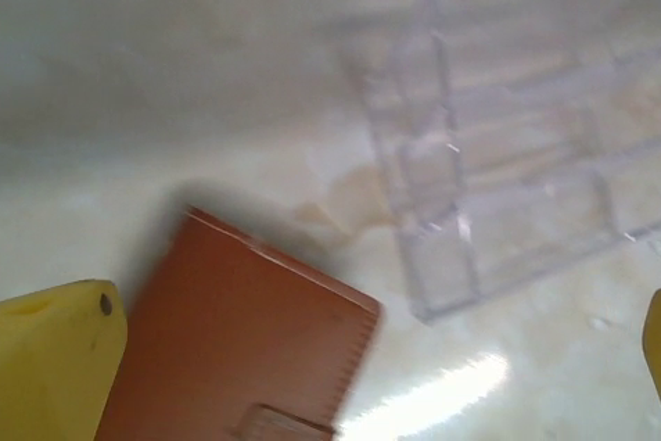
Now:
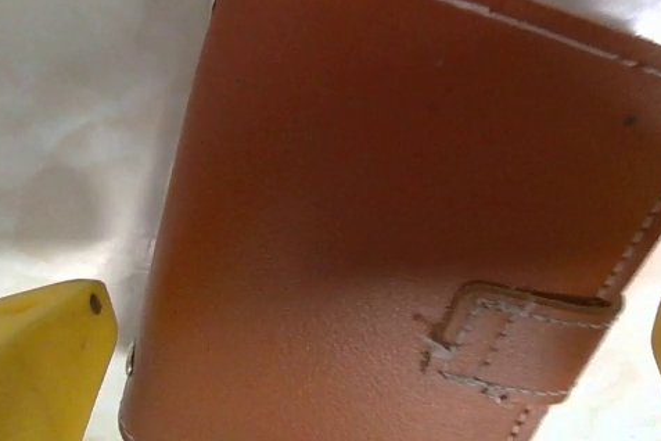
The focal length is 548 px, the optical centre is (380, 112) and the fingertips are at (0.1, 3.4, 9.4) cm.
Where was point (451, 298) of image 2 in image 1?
[244, 415]
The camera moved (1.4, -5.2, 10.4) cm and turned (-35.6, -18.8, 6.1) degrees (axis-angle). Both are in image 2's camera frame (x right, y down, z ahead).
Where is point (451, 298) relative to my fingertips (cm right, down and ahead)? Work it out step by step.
Same point in image 1: (244, 415)
Lens distortion: small
Without the rotation = (244, 415) rotated by (35.6, 18.8, -6.1) degrees = (448, 46)
Disparity in y = 46 - 298 = -252 px
Pixels from centre = 46 - 112 = -66 px
Depth = (focal length · move down - pixels from centre · move ahead) / disparity = (548 · (-5.2) - (-66) · 10.4) / (-252) = (-2849.6 - (-686.4)) / (-252) = -2163.2 / (-252) = 8.6 cm
Right of the camera = (x - centre x) · depth / focal length = (451 - 380) · 8.6 / 548 = 1.1 cm
Down from the camera = (y - centre y) · depth / focal length = (298 - 112) · 8.6 / 548 = 2.9 cm
From the fingertips = (right, down, depth) - fingertips = (1.1, 2.9, 8.6) - (0.1, 3.4, 9.4) = (1.0, -0.5, -0.8) cm
Would closing now pinch that exact spot? yes
